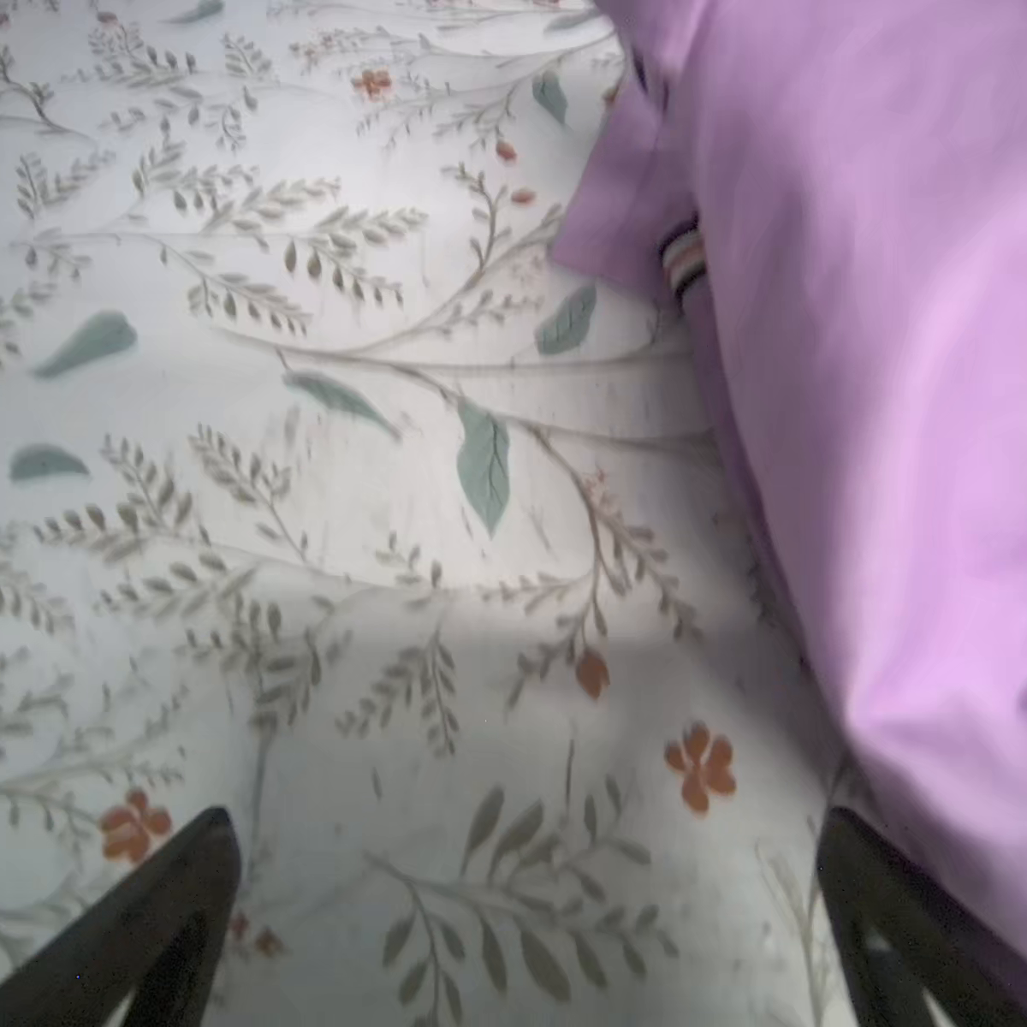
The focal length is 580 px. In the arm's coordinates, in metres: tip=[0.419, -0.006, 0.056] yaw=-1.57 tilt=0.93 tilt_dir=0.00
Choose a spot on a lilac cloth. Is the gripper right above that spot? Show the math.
Lilac cloth: pixel (1025, 211)
Going straight down, the gripper lands at: (527, 835)
Offset right in the image ~ 0.060 m
Offset up in the image ~ 0.064 m
Image right, in the arm's axes = (cos(yaw), sin(yaw)) = (cos(-1.57), sin(-1.57)) = (0.001, -1.000)
Image up, in the arm's axes = (-sin(yaw), cos(yaw)) = (1.000, 0.001)
Move = offset right * image right + offset up * image up = 0.060 * (0.001, -1.000) + 0.064 * (1.000, 0.001) = (0.064, -0.060) m
New position = tip + move = (0.419, -0.006) + (0.064, -0.060) = (0.483, -0.066) m
Length of the move = sqrt(0.064**2 + (-0.060)**2) = 0.088 m
Lined up (within 0.02 m)? 0.088 >= 0.02, so no
